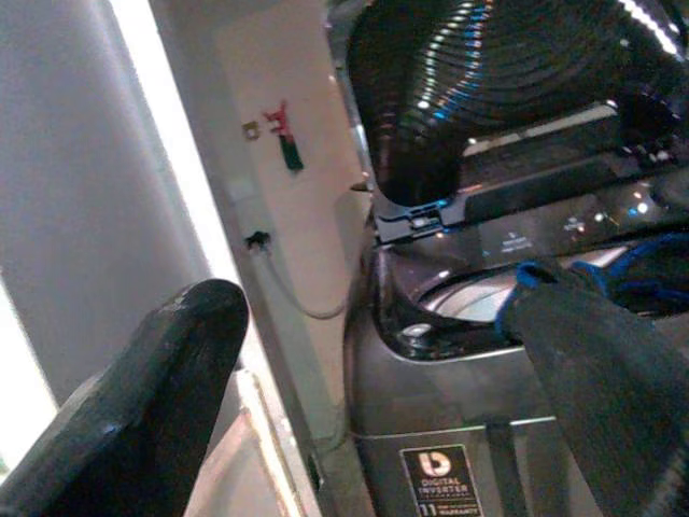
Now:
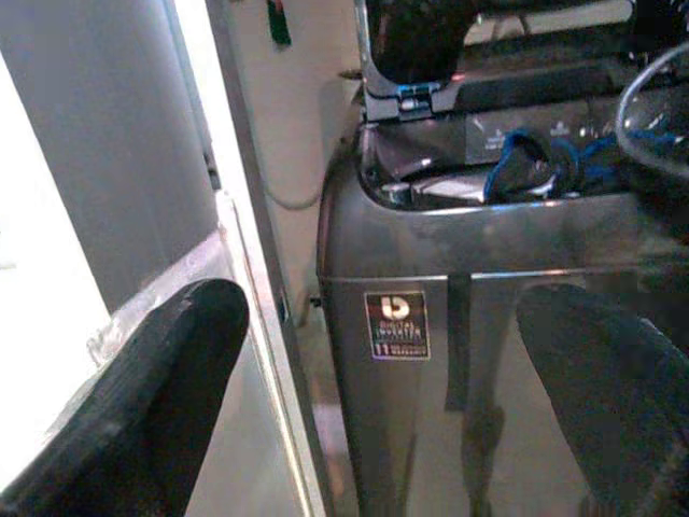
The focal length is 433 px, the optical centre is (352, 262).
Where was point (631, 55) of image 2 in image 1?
[627, 149]
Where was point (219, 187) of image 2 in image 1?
[239, 367]
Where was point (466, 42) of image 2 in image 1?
[465, 155]
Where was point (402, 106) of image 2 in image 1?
[413, 224]
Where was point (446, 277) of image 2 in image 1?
[484, 426]
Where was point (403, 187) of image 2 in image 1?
[424, 329]
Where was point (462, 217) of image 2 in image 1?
[490, 360]
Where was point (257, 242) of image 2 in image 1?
[283, 414]
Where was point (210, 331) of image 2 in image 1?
on the gripper
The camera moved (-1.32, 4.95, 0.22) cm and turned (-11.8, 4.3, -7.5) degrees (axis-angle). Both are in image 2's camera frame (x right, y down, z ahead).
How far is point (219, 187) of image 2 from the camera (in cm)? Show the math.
In image 1: (239, 367)
Lens distortion: small
Corrected for the turn = (239, 367) rotated by (11.8, -4.3, 7.5) degrees = (200, 260)
Parallax in y = 260 − 187 = 73 px
Pixels from centre = 260 − 262 = -2 px
Depth = (focal length × move down − pixels from centre × move ahead) ÷ parallax = (433 × 4.95 − (-2) × 0.22) ÷ 73 = (2143.35 − (-0.44)) ÷ 73 = 2143.79 ÷ 73 = 29.4 cm
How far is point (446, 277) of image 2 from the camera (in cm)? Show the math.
In image 1: (484, 426)
Lens distortion: small
Corrected for the turn = (484, 426) rotated by (11.8, -4.3, 7.5) degrees = (428, 341)
Parallax in y = 341 − 277 = 64 px
Pixels from centre = 341 − 262 = 79 px
Depth = (focal length × move down − pixels from centre × move ahead) ÷ parallax = (433 × 4.95 − 79 × 0.22) ÷ 64 = (2143.35 − 17.38) ÷ 64 = 2125.97 ÷ 64 = 33.2 cm
